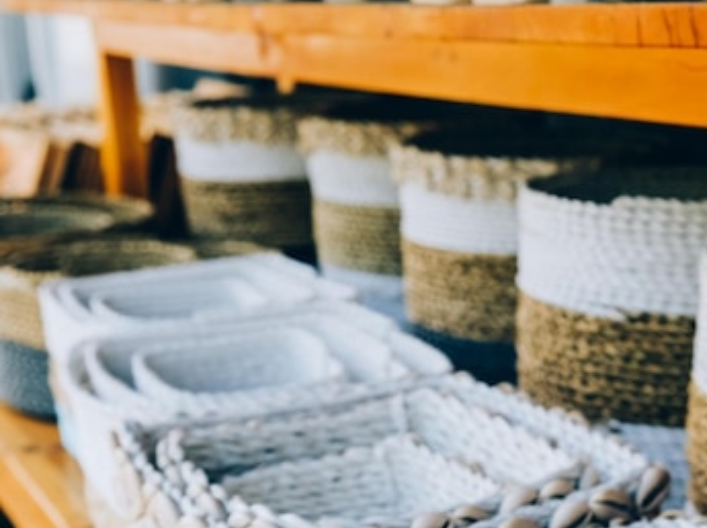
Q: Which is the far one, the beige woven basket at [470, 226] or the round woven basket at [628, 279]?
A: The beige woven basket
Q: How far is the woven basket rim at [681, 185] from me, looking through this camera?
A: 192 centimeters
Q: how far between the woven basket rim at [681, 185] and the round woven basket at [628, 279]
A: 27 centimeters
